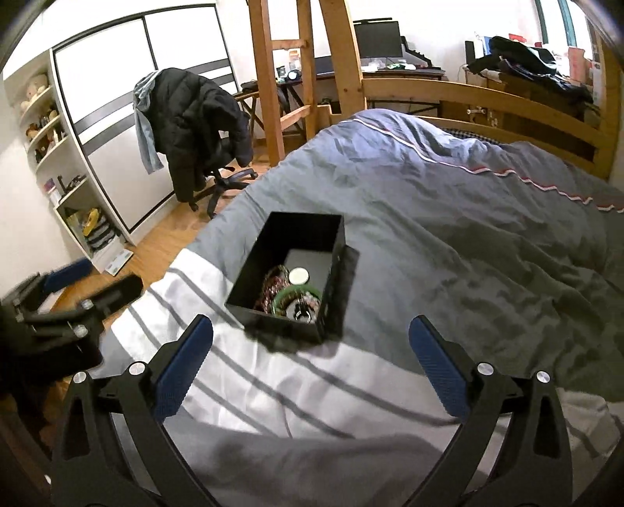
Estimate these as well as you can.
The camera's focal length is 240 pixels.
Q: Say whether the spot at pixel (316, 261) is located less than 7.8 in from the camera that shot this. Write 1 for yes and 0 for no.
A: 0
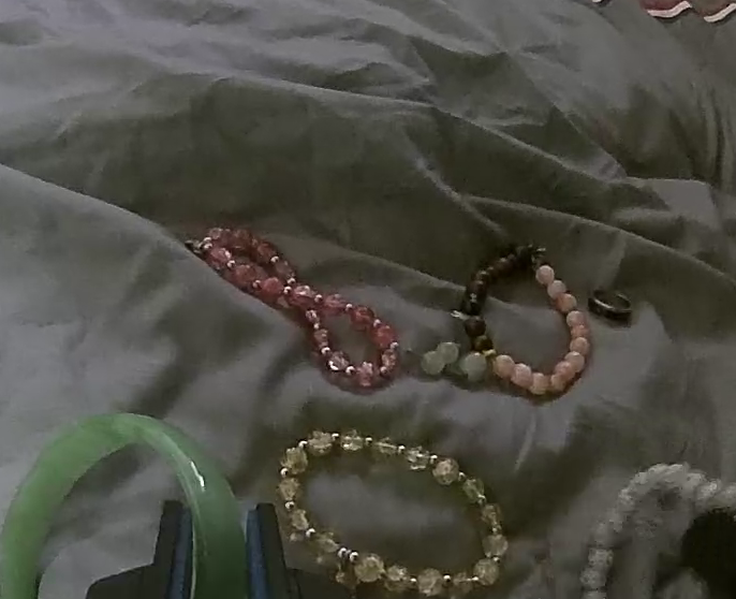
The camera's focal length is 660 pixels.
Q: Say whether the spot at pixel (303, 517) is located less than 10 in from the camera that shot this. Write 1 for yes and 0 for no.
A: 1
